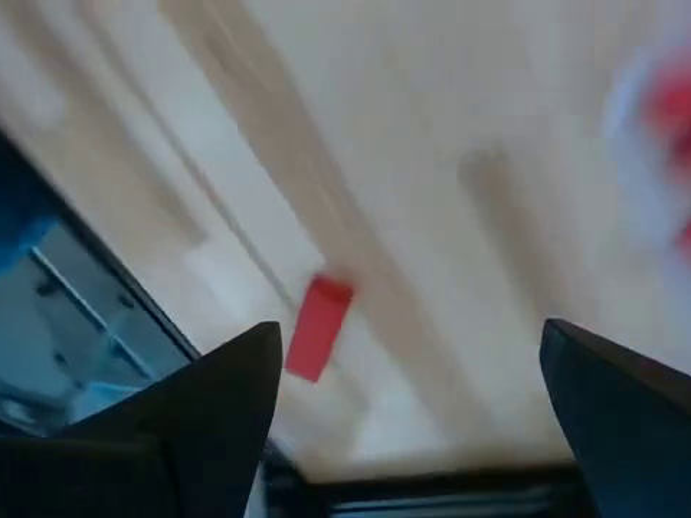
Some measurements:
[request] Straight-line distance, the surface at (267, 179) to the surface at (146, 97)? In mm, please. Return JSON.
[reply] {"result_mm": 77}
[request] Could you tell me how far apart the surface at (482, 268) and the surface at (474, 382) really are? In mm, please. Return JSON.
[reply] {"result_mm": 85}
[request] Find the depth of the surface at (313, 387). In mm, please. Return JSON.
[reply] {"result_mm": 339}
[request] Say how far the surface at (51, 147) is from the surface at (313, 387). In mm, please. Return JSON.
[reply] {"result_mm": 232}
[request] How far does the surface at (146, 97) lie from the point of view of this shot? In mm, please. Return JSON.
[reply] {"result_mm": 255}
[request] Estimate the distance from the camera to the surface at (267, 179). In mm, please. Return JSON.
[reply] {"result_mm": 259}
[request] What's the depth to the surface at (51, 147)? In mm, please. Return JSON.
[reply] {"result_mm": 297}
